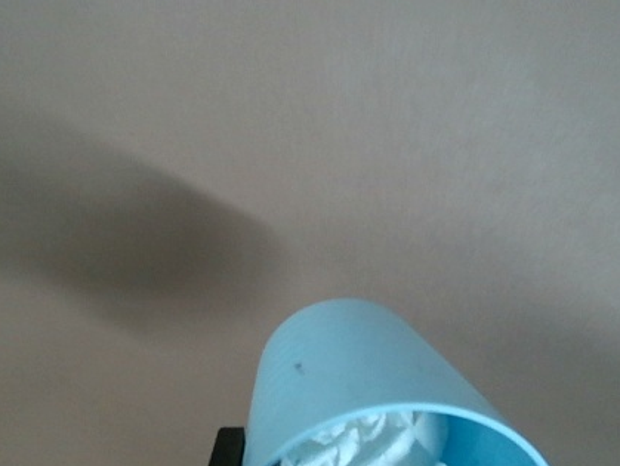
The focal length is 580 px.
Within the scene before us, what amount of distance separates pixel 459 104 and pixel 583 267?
0.115 meters

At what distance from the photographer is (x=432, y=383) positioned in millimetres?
136

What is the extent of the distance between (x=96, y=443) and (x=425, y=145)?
232 millimetres

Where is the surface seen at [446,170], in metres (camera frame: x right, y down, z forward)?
(0.065, -0.030, 0.283)

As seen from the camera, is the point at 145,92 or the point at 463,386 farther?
the point at 145,92

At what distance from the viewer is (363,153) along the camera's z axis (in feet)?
0.898

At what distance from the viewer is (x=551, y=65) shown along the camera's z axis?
0.275 m

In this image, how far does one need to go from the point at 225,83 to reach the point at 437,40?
0.096 m

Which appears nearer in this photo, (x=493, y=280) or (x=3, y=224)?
(x=3, y=224)

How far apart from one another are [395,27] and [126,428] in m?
0.243

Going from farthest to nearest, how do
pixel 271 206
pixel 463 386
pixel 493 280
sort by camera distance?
pixel 493 280
pixel 271 206
pixel 463 386

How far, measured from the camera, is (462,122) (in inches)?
10.88

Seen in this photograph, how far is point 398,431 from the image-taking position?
6.74 inches

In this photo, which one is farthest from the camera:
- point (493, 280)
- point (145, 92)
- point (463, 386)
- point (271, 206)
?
point (493, 280)

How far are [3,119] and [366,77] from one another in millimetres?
161

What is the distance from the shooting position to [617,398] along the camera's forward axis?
13.38 inches

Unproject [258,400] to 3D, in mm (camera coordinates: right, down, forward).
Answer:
(-14, 47, 157)

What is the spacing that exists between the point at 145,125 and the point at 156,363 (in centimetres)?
12.1

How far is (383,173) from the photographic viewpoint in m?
0.278

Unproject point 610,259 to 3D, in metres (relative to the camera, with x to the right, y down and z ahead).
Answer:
(0.159, 0.014, 0.310)

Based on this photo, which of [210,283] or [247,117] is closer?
[247,117]

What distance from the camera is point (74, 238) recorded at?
266mm

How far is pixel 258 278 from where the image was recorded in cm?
28.5
